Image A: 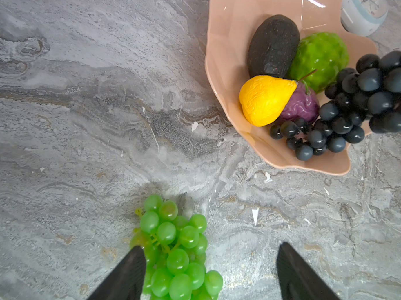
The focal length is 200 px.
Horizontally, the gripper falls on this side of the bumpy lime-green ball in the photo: left
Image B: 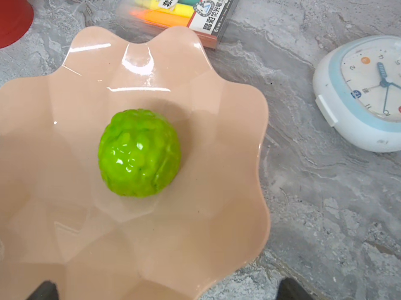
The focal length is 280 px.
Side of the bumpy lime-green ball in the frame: left.
